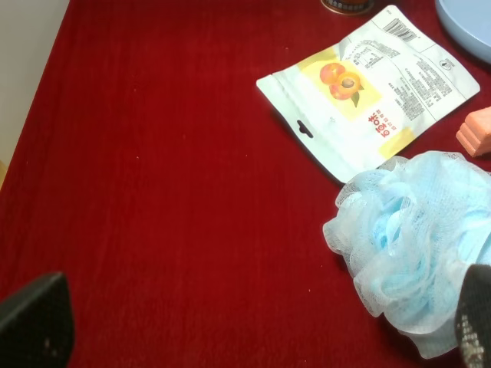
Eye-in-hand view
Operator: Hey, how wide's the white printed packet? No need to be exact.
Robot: 0.13 meters
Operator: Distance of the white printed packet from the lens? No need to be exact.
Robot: 0.45 meters
